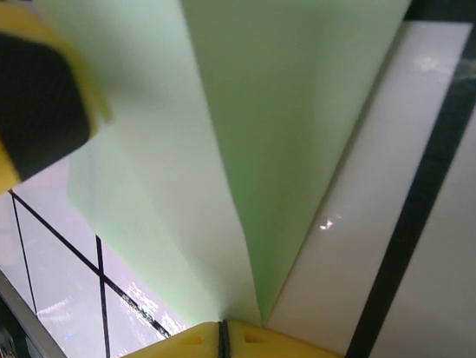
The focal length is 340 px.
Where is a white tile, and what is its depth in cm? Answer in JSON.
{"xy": [321, 301], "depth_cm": 7.0}
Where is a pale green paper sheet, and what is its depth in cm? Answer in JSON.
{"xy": [237, 103], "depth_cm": 6.8}
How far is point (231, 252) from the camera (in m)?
0.084
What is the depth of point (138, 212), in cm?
10.8
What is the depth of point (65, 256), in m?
0.168
